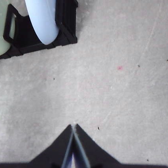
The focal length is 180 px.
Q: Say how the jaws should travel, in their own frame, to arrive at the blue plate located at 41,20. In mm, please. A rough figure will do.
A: left 59 / up 81 / forward 240
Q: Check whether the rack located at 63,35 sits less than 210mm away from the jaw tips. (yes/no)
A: no
